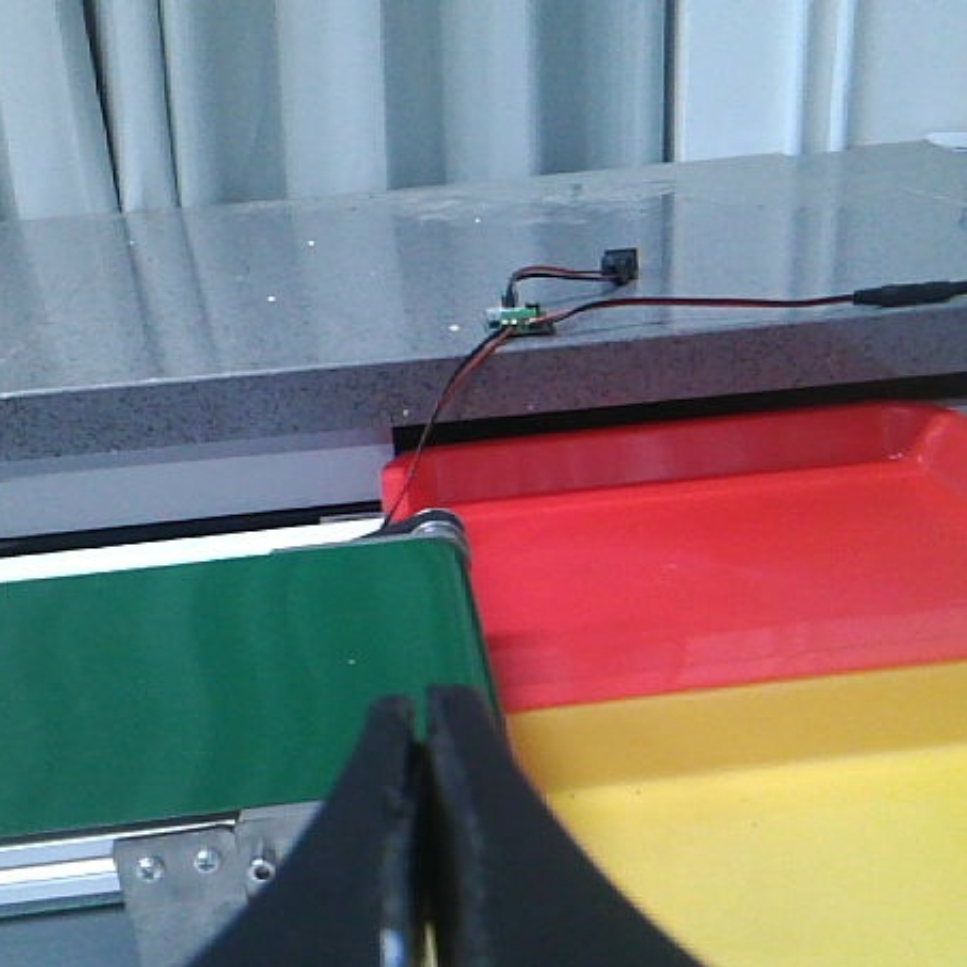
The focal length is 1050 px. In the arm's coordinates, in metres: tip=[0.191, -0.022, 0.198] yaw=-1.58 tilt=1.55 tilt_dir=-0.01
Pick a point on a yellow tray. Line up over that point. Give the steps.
Yellow tray: pixel (874, 844)
Spot straight below the gripper: below the image
Offset right in the image: about 0.128 m
Offset up in the image: about 0.184 m
Image right, in the arm's axes = (cos(yaw), sin(yaw)) = (cos(-1.58), sin(-1.58)) = (-0.009, -1.000)
Image up, in the arm's axes = (-sin(yaw), cos(yaw)) = (1.000, -0.009)
Move = offset right * image right + offset up * image up = 0.128 * (-0.009, -1.000) + 0.184 * (1.000, -0.009) = (0.183, -0.130) m
Goal = tip + move = (0.191, -0.022) + (0.183, -0.130) = (0.374, -0.152) m
Length of the move = sqrt(0.183^2 + (-0.130)^2) = 0.224 m
Lined up before moving (within 0.02 m)? 0.224 >= 0.02, so no
